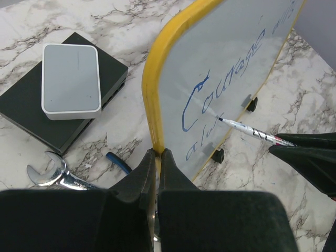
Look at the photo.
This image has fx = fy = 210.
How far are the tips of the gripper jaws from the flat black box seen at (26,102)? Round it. 0.22 m
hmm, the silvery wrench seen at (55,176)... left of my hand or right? left
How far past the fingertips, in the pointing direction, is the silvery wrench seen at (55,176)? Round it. 0.05 m
